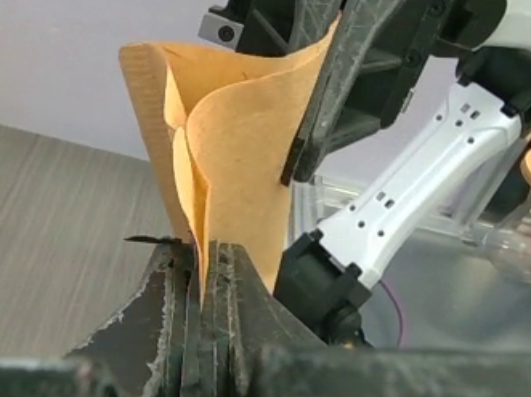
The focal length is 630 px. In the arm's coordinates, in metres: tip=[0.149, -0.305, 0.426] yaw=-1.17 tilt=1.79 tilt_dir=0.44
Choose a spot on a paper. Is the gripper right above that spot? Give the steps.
Paper: at (218, 111)
Spot straight below the gripper: (203, 254)
Gap right in the picture ≈ -0.004 m
Gap up in the picture ≈ 0.006 m
Picture right, in the arm's axes = (cos(yaw), sin(yaw)) = (cos(-1.17), sin(-1.17)) = (0.390, -0.921)
Picture up, in the arm's axes = (-sin(yaw), cos(yaw)) = (0.921, 0.390)
Move = gap right × picture right + gap up × picture up = -0.004 × (0.390, -0.921) + 0.006 × (0.921, 0.390) = (0.004, 0.006) m
Target = tip + move = (0.149, -0.305) + (0.004, 0.006) = (0.153, -0.299) m
Distance to move = √(0.004² + 0.006²) = 0.007 m
Lined up (within 0.02 m)? 0.007 < 0.02, so yes
